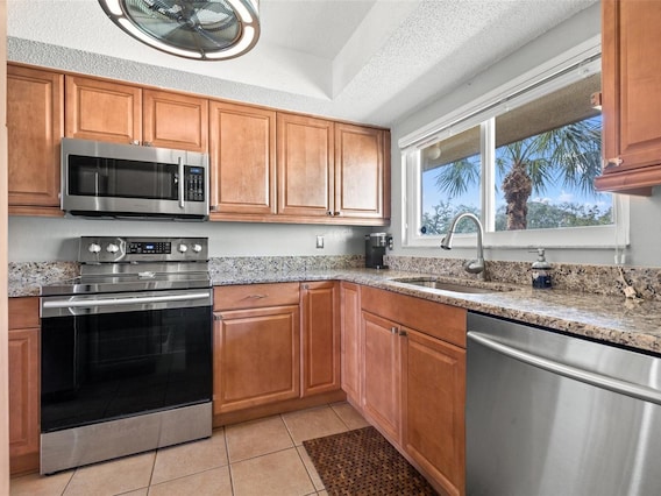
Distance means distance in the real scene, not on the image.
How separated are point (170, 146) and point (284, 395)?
1.82m

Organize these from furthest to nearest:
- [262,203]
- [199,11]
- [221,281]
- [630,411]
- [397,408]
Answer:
[262,203] → [221,281] → [397,408] → [199,11] → [630,411]

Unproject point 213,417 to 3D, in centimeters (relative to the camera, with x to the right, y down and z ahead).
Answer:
(-72, 104, 208)

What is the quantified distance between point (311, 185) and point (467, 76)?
4.27 ft

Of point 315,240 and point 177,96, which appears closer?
point 177,96

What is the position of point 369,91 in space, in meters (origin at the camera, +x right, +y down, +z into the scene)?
(0.26, -1.04, 2.20)

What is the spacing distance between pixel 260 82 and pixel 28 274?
1912 millimetres

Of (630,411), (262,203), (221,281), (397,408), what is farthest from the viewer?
(262,203)

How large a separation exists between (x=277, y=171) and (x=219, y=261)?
0.82 metres

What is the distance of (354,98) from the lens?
2.31 meters

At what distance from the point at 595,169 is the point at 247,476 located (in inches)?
85.9

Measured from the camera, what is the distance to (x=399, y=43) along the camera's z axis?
168 cm

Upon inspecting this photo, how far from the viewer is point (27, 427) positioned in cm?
171

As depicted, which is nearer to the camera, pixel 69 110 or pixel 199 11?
pixel 199 11

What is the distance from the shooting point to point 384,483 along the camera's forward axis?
5.05ft

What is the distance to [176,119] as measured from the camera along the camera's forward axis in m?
2.28

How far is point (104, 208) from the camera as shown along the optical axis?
6.76 ft

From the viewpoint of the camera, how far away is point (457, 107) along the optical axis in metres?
2.12

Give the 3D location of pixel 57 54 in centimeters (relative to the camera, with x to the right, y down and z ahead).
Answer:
(-147, -104, 185)

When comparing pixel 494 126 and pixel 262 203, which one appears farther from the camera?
pixel 262 203

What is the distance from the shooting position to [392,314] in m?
1.72

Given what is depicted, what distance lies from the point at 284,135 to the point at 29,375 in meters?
2.05

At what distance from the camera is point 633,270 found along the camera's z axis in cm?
123
